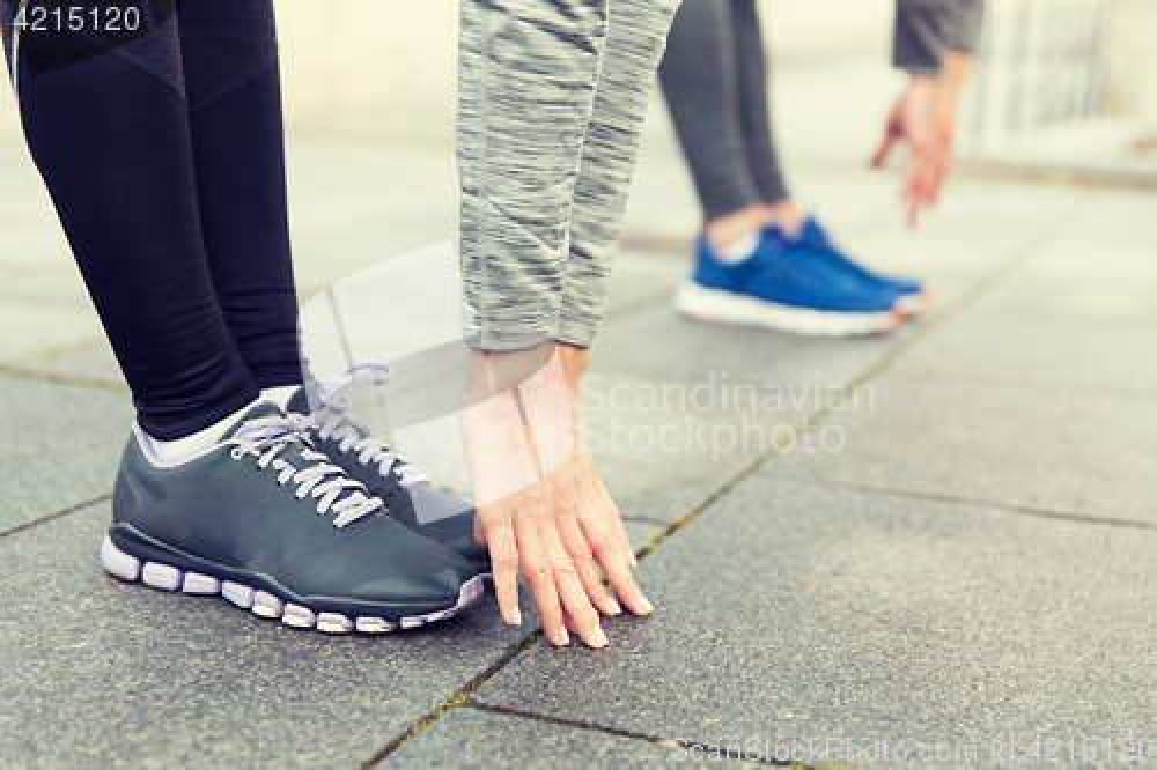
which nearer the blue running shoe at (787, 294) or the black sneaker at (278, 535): black sneaker
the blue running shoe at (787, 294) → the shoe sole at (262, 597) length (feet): 3
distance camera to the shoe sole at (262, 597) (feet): 4
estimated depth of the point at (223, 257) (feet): 4
